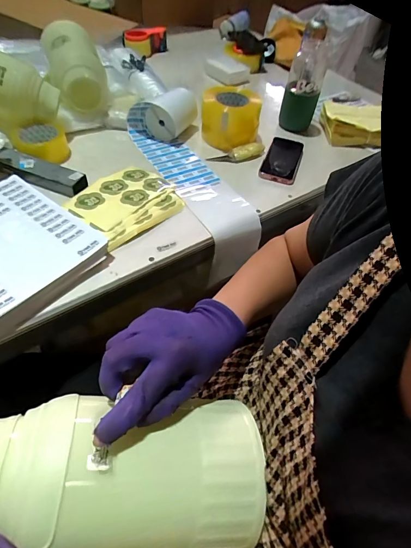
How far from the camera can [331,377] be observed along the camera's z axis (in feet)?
0.86

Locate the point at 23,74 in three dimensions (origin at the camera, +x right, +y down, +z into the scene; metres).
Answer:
(-0.373, -0.407, 0.673)

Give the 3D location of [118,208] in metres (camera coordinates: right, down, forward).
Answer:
(-0.158, -0.119, 0.596)

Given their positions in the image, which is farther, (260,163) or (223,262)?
(260,163)

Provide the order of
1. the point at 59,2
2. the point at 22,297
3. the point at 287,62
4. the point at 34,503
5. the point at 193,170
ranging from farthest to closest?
the point at 59,2
the point at 287,62
the point at 193,170
the point at 22,297
the point at 34,503

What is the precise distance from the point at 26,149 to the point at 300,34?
91.6 cm

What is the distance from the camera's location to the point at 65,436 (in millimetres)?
285

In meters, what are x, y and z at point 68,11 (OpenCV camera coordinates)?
(-0.567, -1.089, 1.366)

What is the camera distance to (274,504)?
270mm

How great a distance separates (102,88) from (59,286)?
0.54m

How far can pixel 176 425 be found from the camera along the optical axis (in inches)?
11.74

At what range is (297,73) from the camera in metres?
0.78

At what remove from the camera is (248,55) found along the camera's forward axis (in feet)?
3.42

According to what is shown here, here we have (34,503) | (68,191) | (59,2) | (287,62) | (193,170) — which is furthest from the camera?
(59,2)

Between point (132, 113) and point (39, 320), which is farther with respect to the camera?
point (132, 113)

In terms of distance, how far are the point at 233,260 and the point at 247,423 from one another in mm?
397

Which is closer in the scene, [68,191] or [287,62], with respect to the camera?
[68,191]

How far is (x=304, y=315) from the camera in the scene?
281 millimetres

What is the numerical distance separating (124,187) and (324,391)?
530 mm

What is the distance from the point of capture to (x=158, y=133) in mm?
769

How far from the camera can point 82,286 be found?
0.51 m

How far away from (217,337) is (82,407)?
143 millimetres

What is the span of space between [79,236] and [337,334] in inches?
16.55
